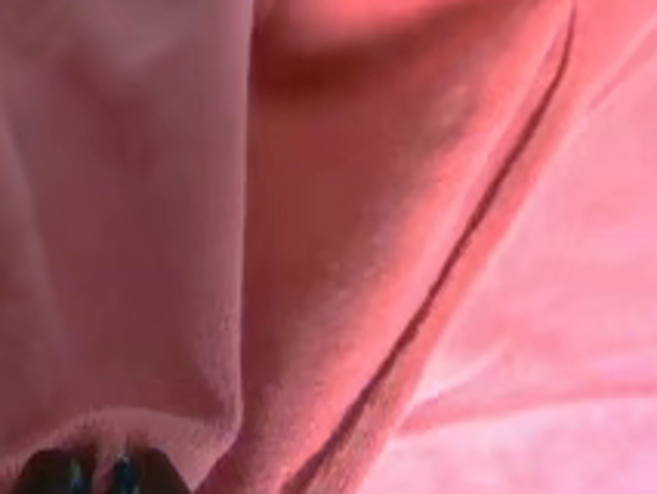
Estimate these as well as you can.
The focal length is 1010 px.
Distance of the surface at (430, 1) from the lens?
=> Roughly 0.184 meters.
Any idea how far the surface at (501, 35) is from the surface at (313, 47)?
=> My estimate is 0.035 meters.
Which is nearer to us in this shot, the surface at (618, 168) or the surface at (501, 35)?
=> The surface at (501, 35) is in front.
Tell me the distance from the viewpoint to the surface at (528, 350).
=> About 0.257 meters from the camera.
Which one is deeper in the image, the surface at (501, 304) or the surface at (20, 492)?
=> The surface at (501, 304) is more distant.
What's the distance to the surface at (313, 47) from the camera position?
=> Approximately 0.177 meters.
